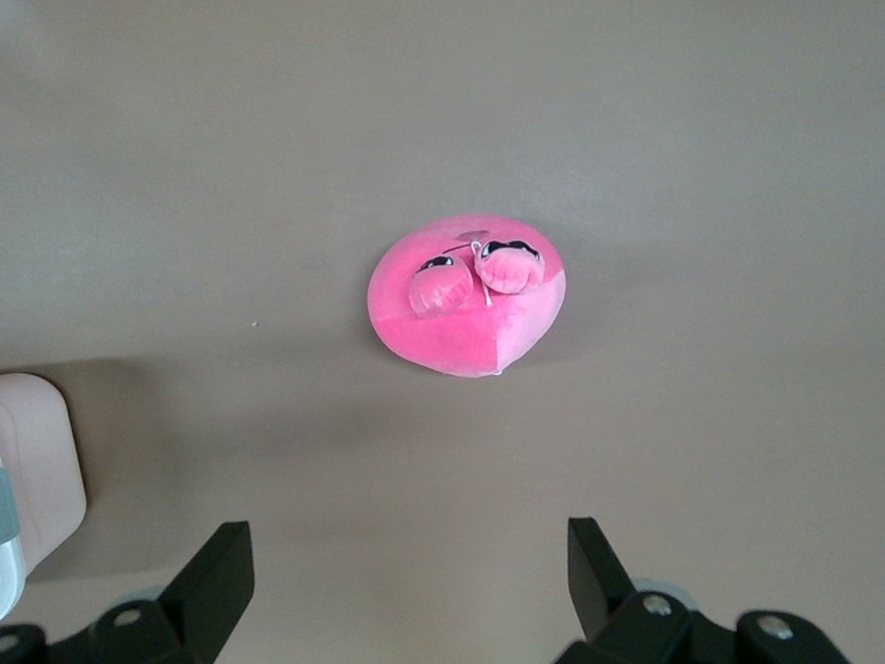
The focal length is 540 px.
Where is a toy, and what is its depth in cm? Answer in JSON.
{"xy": [463, 295], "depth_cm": 40.2}
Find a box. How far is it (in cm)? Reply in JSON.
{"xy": [35, 469], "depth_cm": 52.6}
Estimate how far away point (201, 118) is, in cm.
56.2
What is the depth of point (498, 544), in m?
0.633
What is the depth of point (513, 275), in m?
0.399
